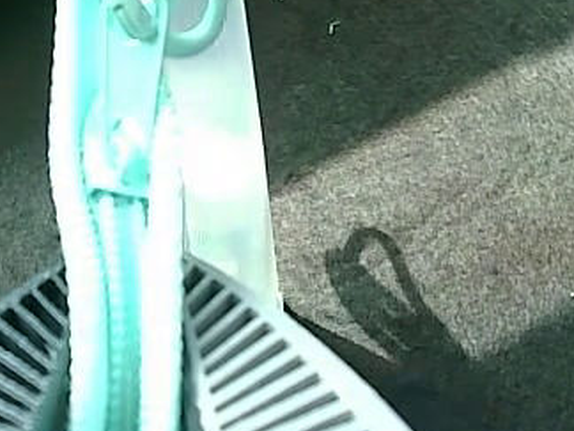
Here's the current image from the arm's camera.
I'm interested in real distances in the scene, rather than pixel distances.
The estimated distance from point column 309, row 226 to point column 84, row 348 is 23.9cm.
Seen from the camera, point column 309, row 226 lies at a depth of 34.1cm.
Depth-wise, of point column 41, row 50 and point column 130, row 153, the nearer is point column 130, row 153.
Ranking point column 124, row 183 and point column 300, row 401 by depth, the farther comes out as point column 124, row 183.
